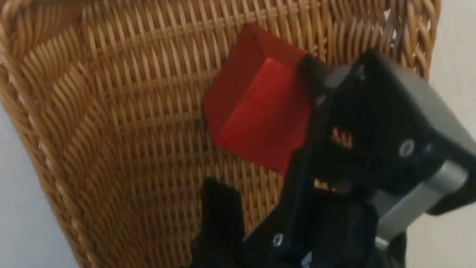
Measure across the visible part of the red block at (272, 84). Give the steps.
True size ≈ 6.1 cm
Endpoints: (234, 154), (294, 47)
Apparent size = √((294 − 234)² + (154 − 47)²) = 123 px
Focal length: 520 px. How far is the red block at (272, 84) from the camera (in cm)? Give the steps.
Depth = focal length × true size ÷ apparent size = 520 × 6.1 ÷ 123 = 25.8 cm
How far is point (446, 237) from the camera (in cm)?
37.9
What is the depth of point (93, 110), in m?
0.281
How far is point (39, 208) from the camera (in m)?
0.350
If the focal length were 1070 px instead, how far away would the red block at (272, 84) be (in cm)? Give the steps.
Depth = focal length × true size ÷ apparent size = 1070 × 6.1 ÷ 123 = 53.1 cm
